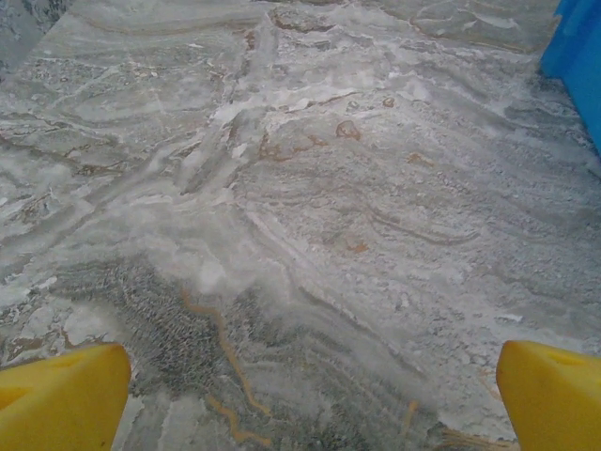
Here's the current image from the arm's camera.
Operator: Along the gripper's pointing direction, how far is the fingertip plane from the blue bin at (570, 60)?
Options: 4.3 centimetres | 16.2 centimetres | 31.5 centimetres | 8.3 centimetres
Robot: 16.2 centimetres
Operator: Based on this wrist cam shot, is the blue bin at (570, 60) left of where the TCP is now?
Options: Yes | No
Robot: No
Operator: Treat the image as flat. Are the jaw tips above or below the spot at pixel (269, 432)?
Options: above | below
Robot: above
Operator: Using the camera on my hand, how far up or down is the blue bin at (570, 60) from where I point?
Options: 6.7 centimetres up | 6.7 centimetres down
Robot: 6.7 centimetres up
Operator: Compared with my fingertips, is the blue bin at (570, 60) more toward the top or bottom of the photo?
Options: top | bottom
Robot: top
